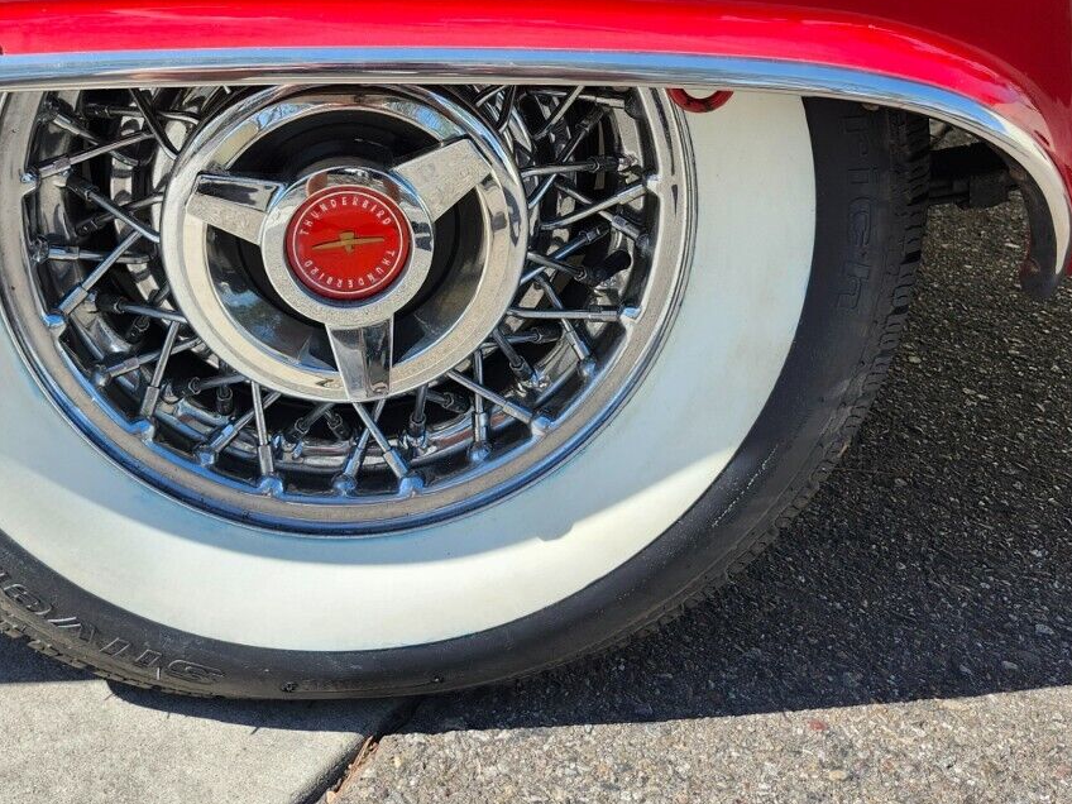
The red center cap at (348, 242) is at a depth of 1.33 m.
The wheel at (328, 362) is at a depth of 1.38 m.
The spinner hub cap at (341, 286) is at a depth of 1.34 m.
